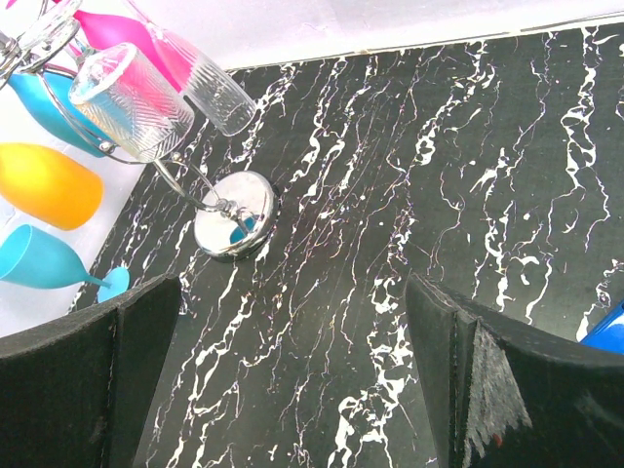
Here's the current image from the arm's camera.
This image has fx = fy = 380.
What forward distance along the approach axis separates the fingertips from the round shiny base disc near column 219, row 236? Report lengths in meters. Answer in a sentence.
Counting only the direction the gripper points, the round shiny base disc near column 219, row 236 is ahead of the jaw tips by 0.275 m.
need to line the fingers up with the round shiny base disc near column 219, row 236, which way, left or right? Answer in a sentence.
In this image, the round shiny base disc near column 219, row 236 sits on the gripper's left.
